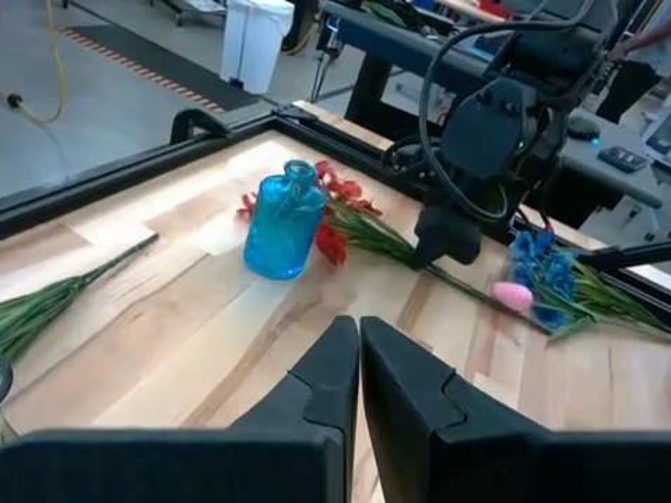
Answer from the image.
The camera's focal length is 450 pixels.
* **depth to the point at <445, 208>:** 422 millimetres
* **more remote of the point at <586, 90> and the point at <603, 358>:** the point at <603, 358>
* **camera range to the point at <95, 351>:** 318 millimetres
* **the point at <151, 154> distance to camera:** 521 millimetres
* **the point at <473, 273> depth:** 565 millimetres
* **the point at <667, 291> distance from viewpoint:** 646 millimetres
